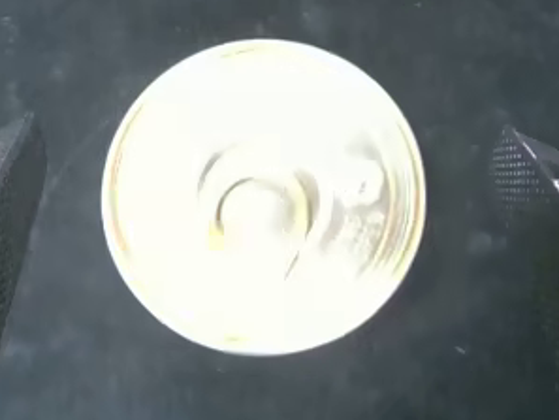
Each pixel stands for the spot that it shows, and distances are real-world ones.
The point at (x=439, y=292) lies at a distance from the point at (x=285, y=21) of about 8.1 centimeters.
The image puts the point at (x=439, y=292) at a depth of 16.8 centimeters.
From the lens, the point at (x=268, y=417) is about 17.7 centimeters away.
